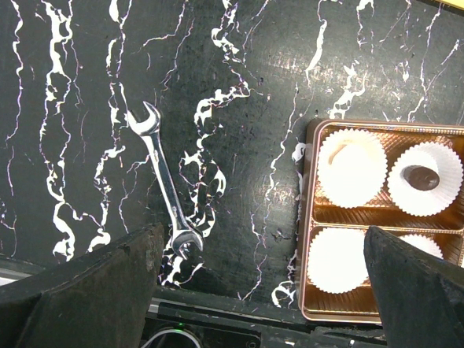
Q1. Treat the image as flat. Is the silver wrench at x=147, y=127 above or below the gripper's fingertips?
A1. The silver wrench at x=147, y=127 appears above the gripper's fingertips in the image.

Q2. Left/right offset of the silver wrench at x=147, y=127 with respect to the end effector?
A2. Maybe 12.2 cm left.

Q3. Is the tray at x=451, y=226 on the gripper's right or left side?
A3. I'm going with right.

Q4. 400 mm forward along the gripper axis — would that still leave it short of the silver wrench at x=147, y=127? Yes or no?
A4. no

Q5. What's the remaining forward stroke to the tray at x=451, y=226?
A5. About 10.9 cm, forward only.

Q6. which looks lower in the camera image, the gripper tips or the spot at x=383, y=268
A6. In the camera image, the spot at x=383, y=268 appears lower than the gripper tips.

